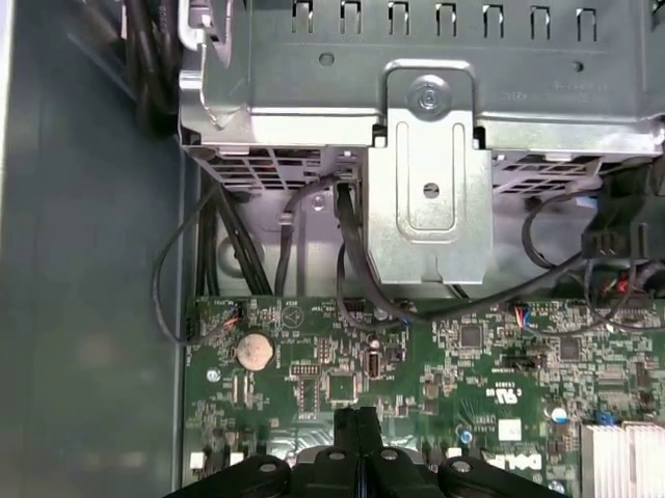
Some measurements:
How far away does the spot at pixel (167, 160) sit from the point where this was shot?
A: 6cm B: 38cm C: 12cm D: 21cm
D
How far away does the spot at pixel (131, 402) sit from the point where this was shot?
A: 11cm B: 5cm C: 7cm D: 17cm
D
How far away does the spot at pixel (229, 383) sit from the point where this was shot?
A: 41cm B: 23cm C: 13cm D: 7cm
B
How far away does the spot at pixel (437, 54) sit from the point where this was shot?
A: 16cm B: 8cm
A
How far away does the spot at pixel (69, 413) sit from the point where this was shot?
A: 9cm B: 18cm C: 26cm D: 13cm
D
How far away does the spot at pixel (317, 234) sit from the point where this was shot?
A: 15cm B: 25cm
B
